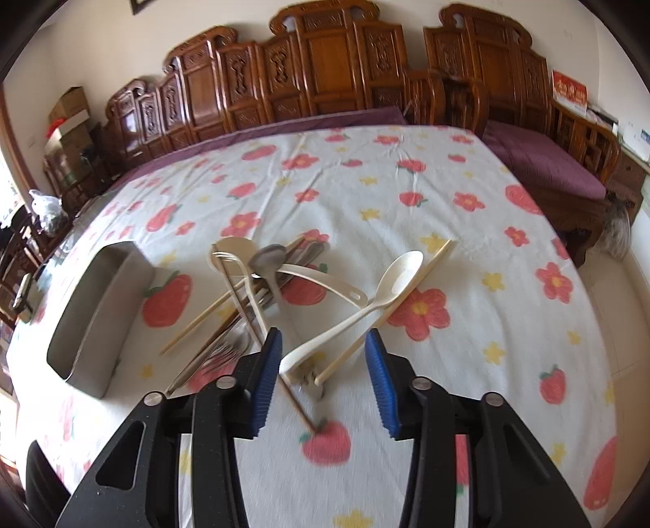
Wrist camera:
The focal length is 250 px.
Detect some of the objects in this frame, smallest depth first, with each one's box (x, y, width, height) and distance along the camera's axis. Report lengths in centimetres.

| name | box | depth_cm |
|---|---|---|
| wooden chopstick | [314, 239, 139, 147] | 17.5 |
| metal spoon | [165, 320, 86, 76] | 20.8 |
| white plastic spoon | [278, 264, 90, 45] | 21.0 |
| white plastic spoon | [279, 251, 145, 128] | 22.2 |
| metal spoon | [248, 245, 75, 155] | 23.6 |
| beige ladle | [208, 237, 160, 72] | 25.9 |
| white plastic spoon | [208, 237, 50, 40] | 26.0 |
| purple seat cushion | [113, 106, 295, 82] | 84.6 |

